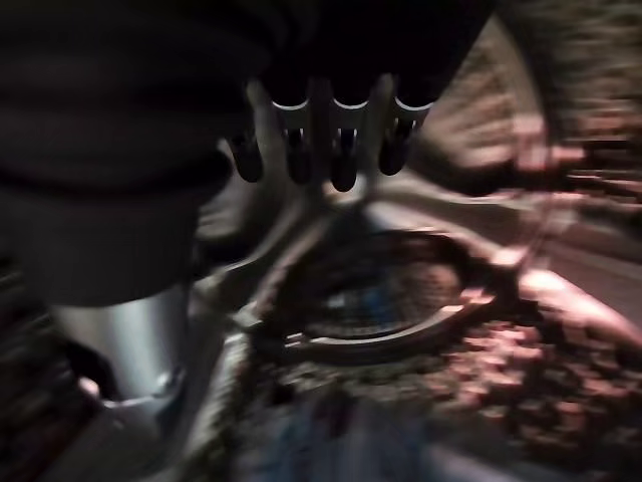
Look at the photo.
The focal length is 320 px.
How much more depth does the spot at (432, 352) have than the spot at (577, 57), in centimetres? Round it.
13

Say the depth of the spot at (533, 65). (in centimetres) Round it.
32

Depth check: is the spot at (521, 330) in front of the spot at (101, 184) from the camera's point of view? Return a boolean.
false

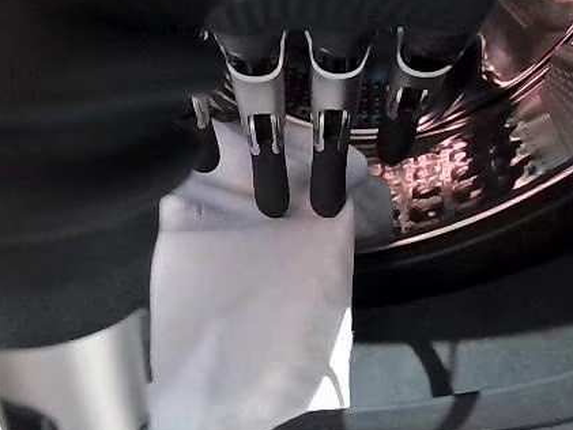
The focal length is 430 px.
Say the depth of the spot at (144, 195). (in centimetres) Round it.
6

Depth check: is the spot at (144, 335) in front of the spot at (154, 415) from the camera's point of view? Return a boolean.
true

